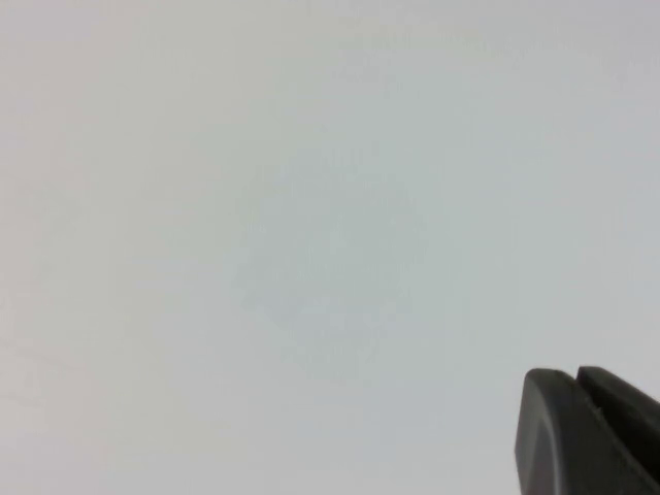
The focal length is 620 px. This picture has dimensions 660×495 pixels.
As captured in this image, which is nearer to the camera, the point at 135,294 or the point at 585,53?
the point at 585,53

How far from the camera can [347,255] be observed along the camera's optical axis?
19.70 inches

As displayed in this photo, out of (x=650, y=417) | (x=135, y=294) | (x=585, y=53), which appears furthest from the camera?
(x=135, y=294)

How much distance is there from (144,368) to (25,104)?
0.770ft

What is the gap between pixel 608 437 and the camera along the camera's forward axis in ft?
0.28

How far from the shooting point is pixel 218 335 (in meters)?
0.52

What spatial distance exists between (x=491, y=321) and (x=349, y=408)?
0.14m

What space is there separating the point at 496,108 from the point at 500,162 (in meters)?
0.04

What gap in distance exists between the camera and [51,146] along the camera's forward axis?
50.2 cm

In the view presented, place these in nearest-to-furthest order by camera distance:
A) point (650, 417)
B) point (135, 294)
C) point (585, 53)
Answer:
point (650, 417) < point (585, 53) < point (135, 294)

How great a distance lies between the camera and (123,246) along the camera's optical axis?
51.6 cm

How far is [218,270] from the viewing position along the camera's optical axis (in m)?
0.51

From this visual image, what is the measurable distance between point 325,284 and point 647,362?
261 mm

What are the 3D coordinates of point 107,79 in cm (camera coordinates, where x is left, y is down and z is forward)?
(16.9, -13.6, 48.5)

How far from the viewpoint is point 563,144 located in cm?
46.9

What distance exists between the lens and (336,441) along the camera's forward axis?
1.747 ft

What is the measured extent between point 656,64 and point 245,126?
30.3 cm

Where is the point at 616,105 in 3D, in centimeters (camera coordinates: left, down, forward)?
(-21.2, -11.0, 45.9)

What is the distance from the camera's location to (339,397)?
0.53 metres

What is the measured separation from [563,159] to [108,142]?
1.156 ft

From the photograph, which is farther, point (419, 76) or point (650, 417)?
point (419, 76)

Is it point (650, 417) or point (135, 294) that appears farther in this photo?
point (135, 294)

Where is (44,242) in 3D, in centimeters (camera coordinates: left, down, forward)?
(23.3, -1.1, 52.0)
